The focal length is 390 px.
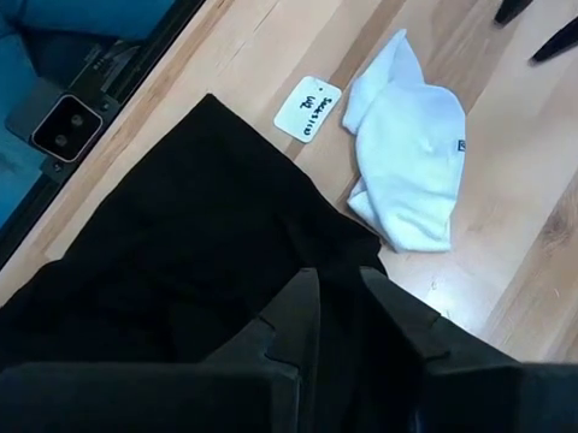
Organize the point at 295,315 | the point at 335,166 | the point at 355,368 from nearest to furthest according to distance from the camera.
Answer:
the point at 295,315, the point at 355,368, the point at 335,166

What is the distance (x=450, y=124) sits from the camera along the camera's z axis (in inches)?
11.05

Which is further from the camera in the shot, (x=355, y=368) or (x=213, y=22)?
(x=213, y=22)

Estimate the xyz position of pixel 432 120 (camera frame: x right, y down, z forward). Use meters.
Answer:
(0.105, -0.070, 0.281)

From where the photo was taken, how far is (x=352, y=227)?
0.252 m

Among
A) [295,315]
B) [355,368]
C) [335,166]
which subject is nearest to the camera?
[295,315]

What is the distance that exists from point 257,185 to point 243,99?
0.077 metres

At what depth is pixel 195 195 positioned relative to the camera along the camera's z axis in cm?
28.0

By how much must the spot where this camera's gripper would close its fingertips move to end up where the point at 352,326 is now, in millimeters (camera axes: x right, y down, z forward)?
(25, 46, 119)

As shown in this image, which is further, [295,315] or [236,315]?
[236,315]

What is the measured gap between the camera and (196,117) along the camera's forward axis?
0.293 metres

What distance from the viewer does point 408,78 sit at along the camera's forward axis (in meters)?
0.289

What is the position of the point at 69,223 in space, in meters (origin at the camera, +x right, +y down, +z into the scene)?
(-0.167, 0.005, 0.296)

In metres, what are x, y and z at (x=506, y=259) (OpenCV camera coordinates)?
(0.151, 0.030, 0.266)

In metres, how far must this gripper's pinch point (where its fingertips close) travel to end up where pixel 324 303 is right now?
0.124

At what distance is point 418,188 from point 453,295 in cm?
7.8

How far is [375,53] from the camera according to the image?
30.2 centimetres

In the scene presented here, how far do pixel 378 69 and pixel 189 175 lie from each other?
0.159 m

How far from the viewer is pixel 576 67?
287 mm

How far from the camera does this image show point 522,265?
0.867ft

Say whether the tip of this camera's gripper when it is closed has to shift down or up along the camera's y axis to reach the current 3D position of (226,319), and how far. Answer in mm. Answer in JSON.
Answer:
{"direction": "down", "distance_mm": 43}

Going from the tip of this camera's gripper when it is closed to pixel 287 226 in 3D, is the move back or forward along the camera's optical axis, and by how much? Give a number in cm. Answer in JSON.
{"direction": "forward", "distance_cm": 14.1}

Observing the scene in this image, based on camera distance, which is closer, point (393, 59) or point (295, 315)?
point (295, 315)

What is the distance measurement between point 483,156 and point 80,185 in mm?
305

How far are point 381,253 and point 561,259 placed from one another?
124mm

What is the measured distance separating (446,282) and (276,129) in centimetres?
16.6

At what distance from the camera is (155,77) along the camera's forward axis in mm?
313
